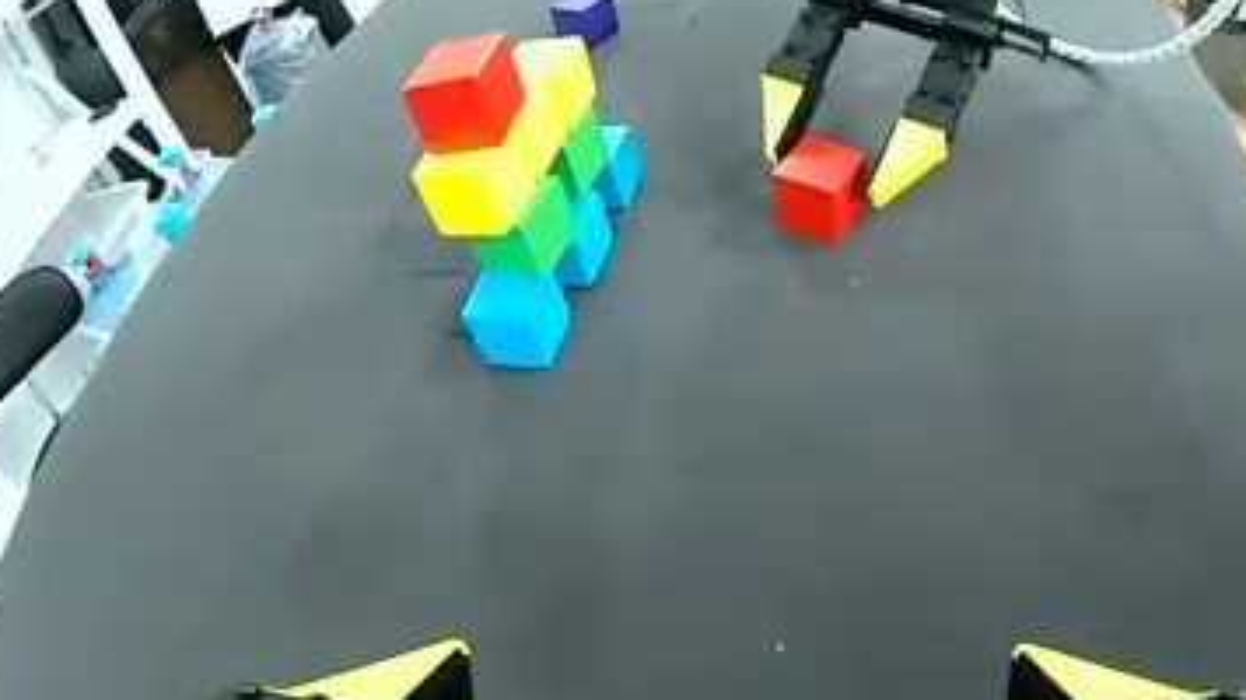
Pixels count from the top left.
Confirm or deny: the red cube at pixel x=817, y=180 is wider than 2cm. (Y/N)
Y
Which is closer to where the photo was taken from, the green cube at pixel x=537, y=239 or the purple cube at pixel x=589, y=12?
the green cube
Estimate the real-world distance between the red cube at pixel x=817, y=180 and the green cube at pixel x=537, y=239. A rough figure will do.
about 12cm
